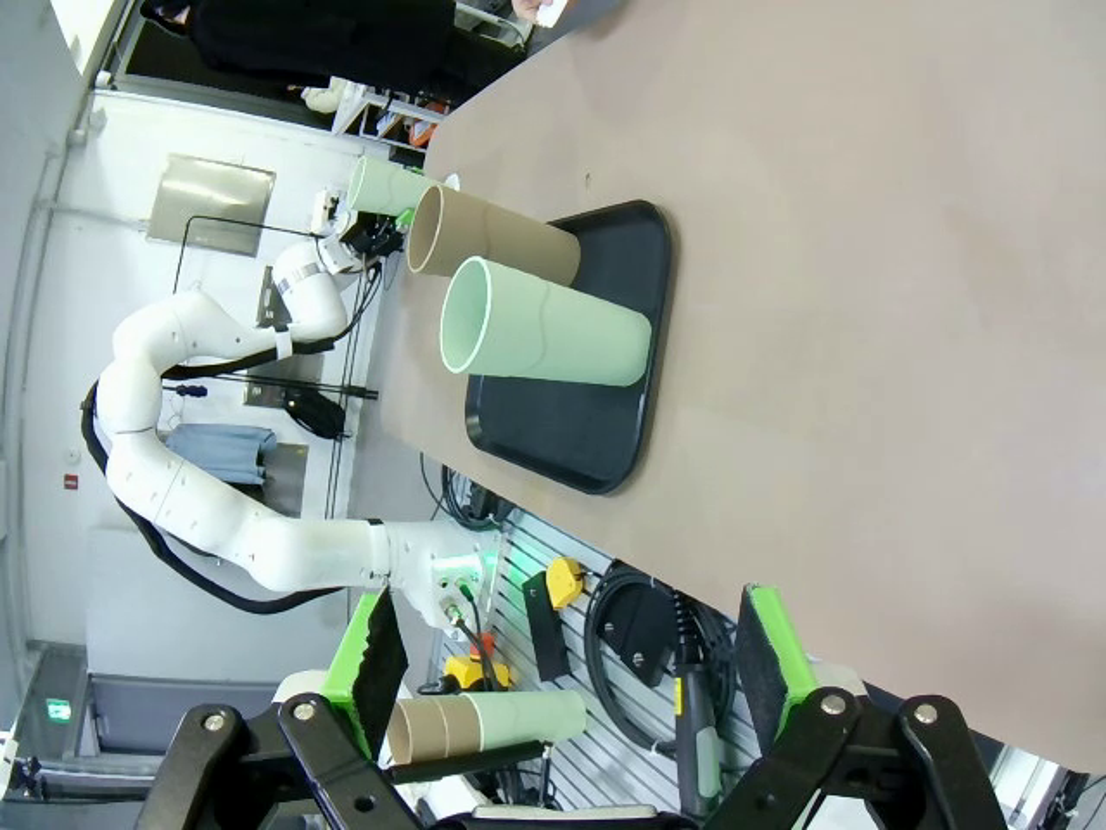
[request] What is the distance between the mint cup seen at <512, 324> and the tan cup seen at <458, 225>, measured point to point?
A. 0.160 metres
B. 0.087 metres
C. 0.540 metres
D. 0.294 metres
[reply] A
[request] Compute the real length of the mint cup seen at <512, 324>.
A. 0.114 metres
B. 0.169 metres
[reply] B
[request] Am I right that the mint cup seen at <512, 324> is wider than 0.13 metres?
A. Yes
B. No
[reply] B
